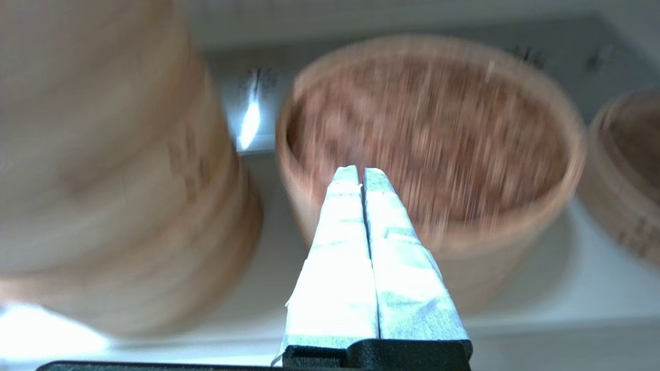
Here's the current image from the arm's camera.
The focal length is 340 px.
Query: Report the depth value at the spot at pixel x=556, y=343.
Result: 34.7 centimeters
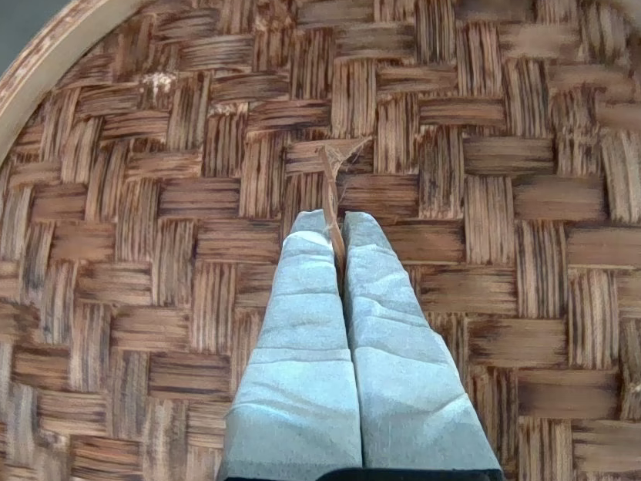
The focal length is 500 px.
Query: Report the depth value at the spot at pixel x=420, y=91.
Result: 17.0 centimeters
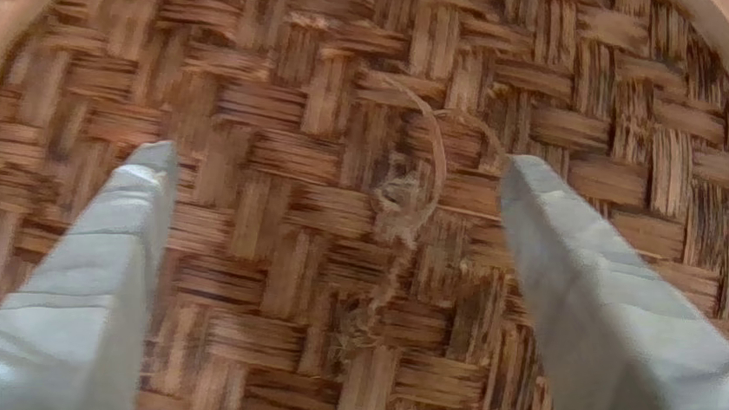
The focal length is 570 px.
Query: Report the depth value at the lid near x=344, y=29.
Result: 17.2 centimeters
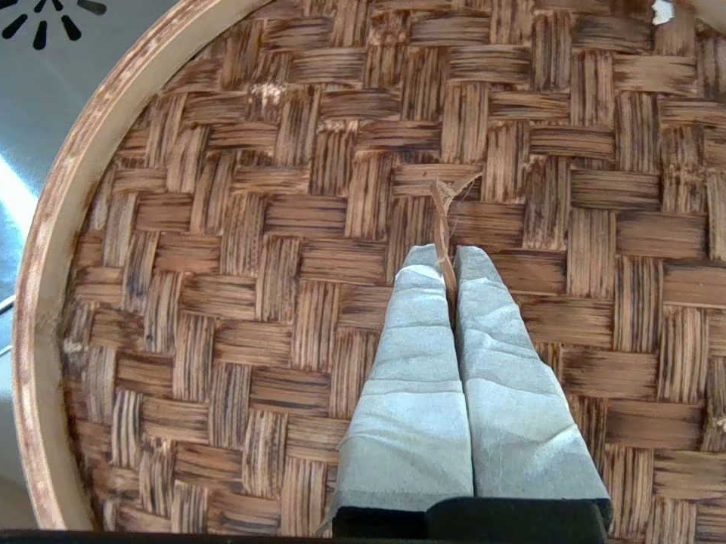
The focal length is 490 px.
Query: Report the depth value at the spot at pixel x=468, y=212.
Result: 15.3 centimeters
